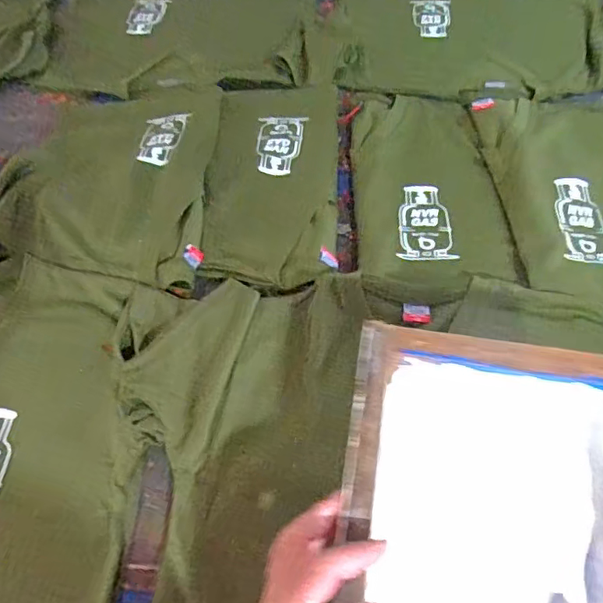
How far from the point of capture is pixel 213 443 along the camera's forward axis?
0.540m

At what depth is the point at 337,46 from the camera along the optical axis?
921 millimetres

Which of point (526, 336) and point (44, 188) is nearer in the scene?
point (526, 336)

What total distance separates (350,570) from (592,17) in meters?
0.996

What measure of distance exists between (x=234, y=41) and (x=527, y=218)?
0.606 metres

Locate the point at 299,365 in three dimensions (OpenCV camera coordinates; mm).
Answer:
(-2, 68, 583)

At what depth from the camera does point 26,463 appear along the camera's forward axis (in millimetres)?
651

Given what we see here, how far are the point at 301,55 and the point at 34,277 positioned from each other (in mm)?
554

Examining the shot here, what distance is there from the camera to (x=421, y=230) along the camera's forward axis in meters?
0.692

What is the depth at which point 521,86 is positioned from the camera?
84.3 centimetres

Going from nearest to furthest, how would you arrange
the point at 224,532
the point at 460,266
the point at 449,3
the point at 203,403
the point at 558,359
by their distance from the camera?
the point at 558,359 → the point at 224,532 → the point at 203,403 → the point at 460,266 → the point at 449,3

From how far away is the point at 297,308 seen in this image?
61.8 centimetres

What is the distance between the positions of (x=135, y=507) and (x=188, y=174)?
429 millimetres

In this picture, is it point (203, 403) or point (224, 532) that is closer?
point (224, 532)

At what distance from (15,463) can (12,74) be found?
2.119ft

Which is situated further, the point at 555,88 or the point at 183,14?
the point at 183,14

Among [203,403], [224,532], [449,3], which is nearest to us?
[224,532]

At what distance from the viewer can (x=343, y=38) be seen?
94.1 centimetres

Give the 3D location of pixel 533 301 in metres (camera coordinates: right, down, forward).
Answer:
(0.258, 0.000, 0.612)

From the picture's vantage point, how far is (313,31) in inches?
37.31

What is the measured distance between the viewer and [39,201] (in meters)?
0.703

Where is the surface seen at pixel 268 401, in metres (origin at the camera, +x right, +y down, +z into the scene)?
(-0.034, 0.103, 0.566)

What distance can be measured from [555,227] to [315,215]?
0.952 feet
